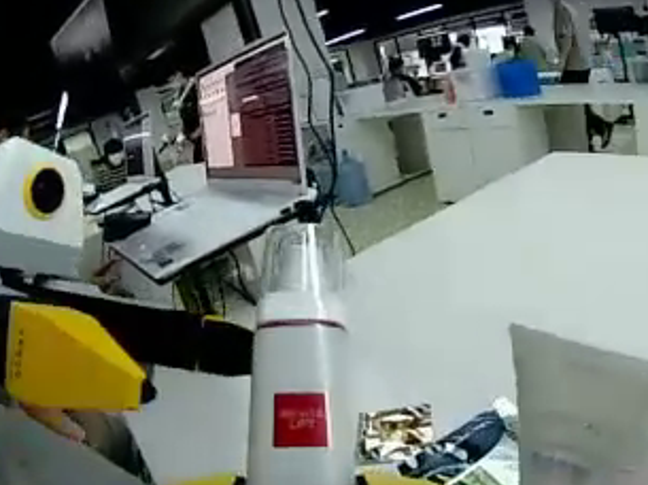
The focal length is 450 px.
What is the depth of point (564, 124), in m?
2.596
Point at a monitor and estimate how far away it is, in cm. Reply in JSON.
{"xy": [256, 107], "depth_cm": 66.2}
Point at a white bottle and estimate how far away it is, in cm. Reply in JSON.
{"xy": [302, 405], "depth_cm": 11.0}
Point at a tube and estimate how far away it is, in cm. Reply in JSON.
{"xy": [585, 445], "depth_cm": 10.9}
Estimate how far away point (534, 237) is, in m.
0.605
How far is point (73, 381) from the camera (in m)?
0.115
